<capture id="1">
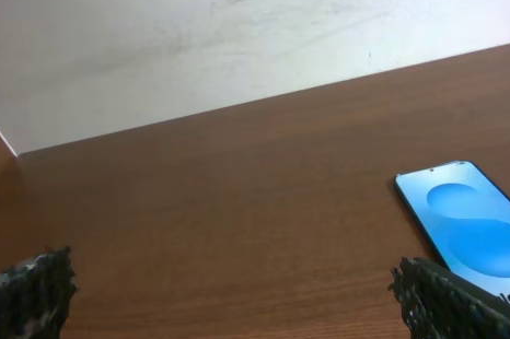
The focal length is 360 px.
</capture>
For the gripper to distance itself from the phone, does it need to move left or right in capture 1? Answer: Left
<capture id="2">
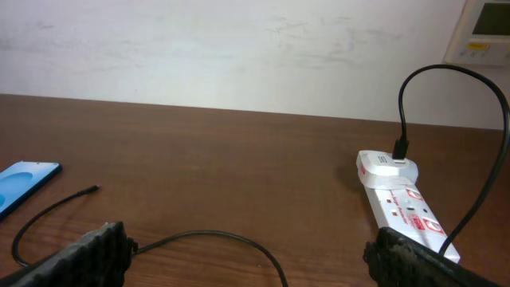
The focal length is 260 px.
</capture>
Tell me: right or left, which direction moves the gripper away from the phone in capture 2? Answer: Right
